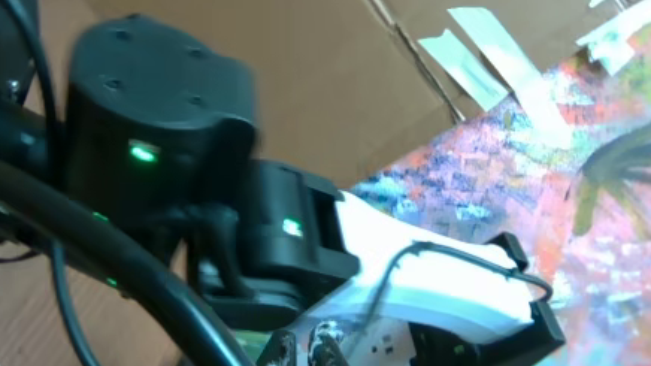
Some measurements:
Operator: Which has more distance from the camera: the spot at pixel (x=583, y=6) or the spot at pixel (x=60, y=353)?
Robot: The spot at pixel (x=583, y=6)
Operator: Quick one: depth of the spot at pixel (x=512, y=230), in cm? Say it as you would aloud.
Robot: One hundred centimetres
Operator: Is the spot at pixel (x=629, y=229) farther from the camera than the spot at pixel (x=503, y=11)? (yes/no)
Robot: Yes
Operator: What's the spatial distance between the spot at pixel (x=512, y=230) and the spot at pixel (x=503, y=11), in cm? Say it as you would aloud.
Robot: Forty-three centimetres
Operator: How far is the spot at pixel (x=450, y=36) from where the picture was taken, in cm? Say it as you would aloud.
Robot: Eighty-three centimetres
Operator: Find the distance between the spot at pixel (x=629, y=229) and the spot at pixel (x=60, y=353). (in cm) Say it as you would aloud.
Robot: Ninety-nine centimetres
